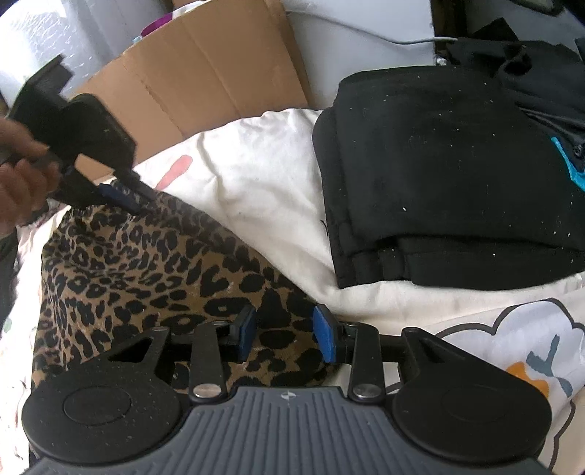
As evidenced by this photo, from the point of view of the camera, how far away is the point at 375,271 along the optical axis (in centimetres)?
17.3

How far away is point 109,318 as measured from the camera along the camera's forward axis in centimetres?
16.2

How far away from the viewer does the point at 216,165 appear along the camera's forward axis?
0.32 m

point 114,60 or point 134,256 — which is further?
point 114,60

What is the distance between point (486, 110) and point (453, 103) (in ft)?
0.13

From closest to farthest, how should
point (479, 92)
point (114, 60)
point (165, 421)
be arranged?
point (165, 421), point (479, 92), point (114, 60)

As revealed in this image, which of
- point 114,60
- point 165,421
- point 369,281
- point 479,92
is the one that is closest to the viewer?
point 165,421

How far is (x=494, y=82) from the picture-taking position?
0.23 metres

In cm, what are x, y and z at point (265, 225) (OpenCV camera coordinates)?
(-2.2, -1.7, 23.3)

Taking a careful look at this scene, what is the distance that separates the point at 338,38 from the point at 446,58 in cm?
16.4

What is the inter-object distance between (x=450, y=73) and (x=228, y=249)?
13.41 inches

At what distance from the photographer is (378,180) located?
0.19 meters

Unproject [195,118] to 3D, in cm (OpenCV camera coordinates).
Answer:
(-15.5, -20.5, 38.8)

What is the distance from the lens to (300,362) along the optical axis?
5.54 inches

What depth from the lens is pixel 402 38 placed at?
0.863ft

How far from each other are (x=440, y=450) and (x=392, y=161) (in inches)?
7.67

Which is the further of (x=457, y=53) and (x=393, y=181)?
(x=457, y=53)

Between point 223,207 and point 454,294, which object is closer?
point 454,294

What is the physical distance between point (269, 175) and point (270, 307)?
15.3 cm

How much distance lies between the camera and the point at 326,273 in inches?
7.47

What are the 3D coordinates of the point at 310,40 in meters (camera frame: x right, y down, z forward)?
(0.025, -0.270, 0.283)

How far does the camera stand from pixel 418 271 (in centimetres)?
15.4

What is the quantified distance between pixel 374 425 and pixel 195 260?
19.2 centimetres
